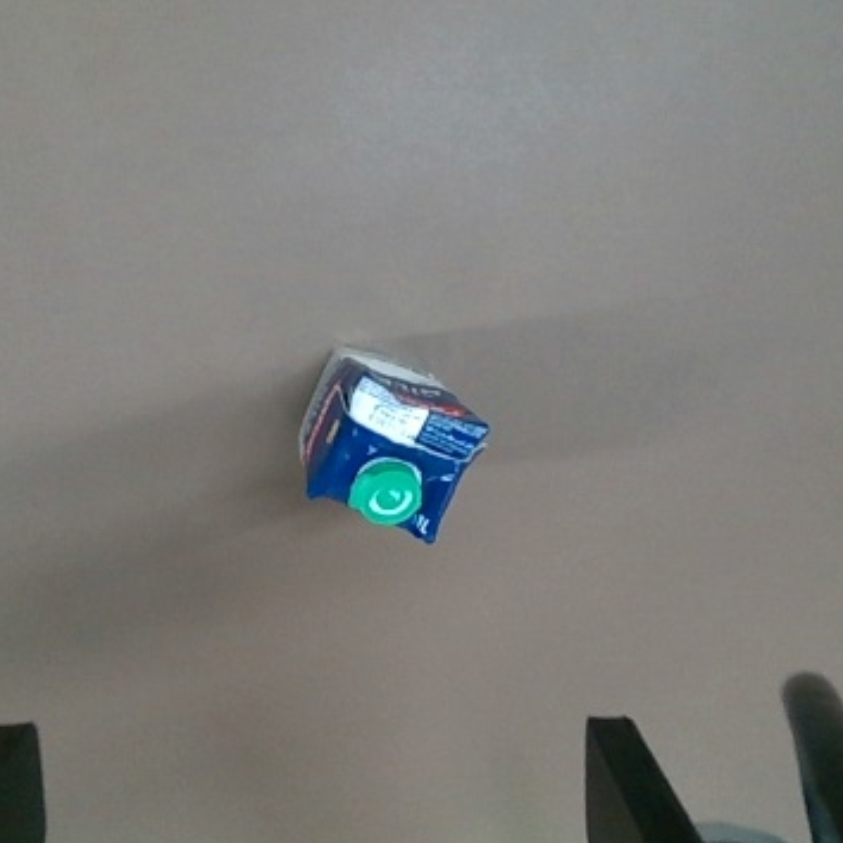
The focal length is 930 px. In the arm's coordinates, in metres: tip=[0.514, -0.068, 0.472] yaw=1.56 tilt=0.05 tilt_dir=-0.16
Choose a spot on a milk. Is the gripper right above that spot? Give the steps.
Milk: at (394, 453)
Where the gripper would land: (350, 426)
Offset right in the image ≈ 0.020 m
Offset up in the image ≈ -0.013 m
Image right, in the arm's axes = (cos(yaw), sin(yaw)) = (cos(1.56), sin(1.56)) = (0.011, 1.000)
Image up, in the arm's axes = (-sin(yaw), cos(yaw)) = (-1.000, 0.011)
Move = offset right · image right + offset up · image up = 0.020 · (0.011, 1.000) + (-0.013) · (-1.000, 0.011) = (0.013, 0.020) m
Target = tip + move = (0.514, -0.068) + (0.013, 0.020) = (0.527, -0.048) m
Distance to move = √(0.013² + 0.020²) = 0.024 m
Lined up (within 0.02 m)? 0.024 ≥ 0.02, so no
